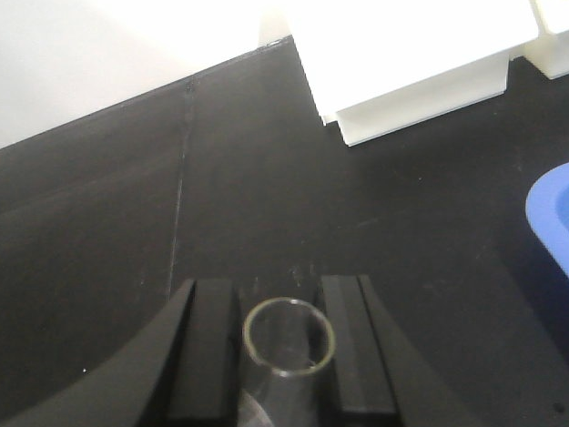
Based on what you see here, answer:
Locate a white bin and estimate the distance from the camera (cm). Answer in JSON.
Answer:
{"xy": [424, 88], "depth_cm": 33.4}

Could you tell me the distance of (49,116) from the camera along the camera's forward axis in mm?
613

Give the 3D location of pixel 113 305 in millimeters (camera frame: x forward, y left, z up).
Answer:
(343, 130, -70)

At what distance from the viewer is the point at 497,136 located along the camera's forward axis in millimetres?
324

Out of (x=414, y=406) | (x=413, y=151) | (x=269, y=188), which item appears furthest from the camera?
(x=269, y=188)

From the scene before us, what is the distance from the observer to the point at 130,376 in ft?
0.242

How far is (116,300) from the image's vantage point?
0.345 m

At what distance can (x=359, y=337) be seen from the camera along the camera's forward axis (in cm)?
9.4

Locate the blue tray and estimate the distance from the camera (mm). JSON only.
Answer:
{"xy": [558, 224], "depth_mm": 227}

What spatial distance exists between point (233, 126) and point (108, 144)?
0.174 meters

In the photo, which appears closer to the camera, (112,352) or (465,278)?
(465,278)

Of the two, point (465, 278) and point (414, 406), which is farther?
point (465, 278)

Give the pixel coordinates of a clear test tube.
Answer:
(289, 335)

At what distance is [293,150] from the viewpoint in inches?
15.63

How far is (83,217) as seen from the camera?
0.443 meters

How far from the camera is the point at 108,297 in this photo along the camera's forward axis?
35.1 centimetres

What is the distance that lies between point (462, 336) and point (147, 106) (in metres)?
0.474

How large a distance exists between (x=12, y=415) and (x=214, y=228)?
0.607ft

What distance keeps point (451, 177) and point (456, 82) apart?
77 millimetres

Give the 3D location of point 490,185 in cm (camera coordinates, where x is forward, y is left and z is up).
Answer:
(29.6, -13.3, 1.8)

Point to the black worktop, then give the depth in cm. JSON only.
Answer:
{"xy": [268, 179], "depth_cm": 38.2}
